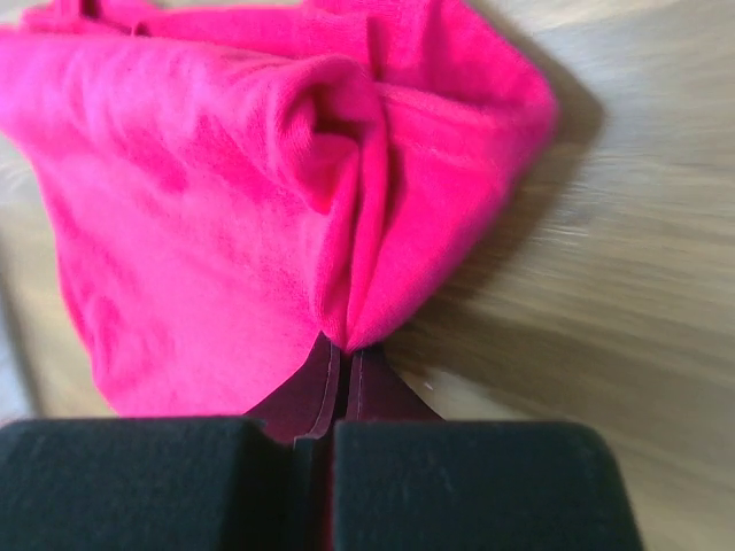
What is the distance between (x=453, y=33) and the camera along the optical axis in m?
0.109

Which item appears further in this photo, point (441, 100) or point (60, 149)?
point (60, 149)

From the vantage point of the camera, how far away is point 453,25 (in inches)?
4.28

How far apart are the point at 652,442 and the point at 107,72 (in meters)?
0.184

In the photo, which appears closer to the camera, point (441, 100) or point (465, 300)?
point (441, 100)

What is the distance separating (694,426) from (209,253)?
156mm

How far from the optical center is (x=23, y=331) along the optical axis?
1.460 ft

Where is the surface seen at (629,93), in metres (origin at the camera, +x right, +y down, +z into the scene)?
(0.056, -0.040, 0.096)

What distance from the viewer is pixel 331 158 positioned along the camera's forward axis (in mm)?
104

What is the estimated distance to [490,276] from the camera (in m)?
0.128

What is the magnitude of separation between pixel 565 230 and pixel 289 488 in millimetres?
91

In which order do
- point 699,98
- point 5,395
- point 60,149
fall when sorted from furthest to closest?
point 5,395, point 60,149, point 699,98

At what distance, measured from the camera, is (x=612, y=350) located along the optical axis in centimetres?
11.4

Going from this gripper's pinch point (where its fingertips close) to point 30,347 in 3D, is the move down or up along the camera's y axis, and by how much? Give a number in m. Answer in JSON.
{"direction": "down", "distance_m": 0.050}

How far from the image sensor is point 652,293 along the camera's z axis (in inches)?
4.12

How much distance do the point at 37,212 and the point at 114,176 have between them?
0.209m

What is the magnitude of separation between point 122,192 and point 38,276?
0.850ft

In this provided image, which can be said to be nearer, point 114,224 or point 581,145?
point 581,145

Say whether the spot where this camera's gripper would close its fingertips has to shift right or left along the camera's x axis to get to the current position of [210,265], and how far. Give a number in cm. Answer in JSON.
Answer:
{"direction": "left", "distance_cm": 5.4}

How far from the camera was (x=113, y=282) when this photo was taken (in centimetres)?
21.1

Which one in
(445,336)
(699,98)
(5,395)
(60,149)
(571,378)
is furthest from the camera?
(5,395)

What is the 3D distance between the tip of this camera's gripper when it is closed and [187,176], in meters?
0.077

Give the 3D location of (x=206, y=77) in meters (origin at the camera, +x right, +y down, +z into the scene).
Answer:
(-0.040, -0.048, 0.108)

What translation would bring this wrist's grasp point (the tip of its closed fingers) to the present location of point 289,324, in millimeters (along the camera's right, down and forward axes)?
(-22, -4, 6)

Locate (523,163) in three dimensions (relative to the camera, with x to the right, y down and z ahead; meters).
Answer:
(0.036, -0.027, 0.106)

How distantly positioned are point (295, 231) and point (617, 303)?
0.291 feet

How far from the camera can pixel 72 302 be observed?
0.231 meters
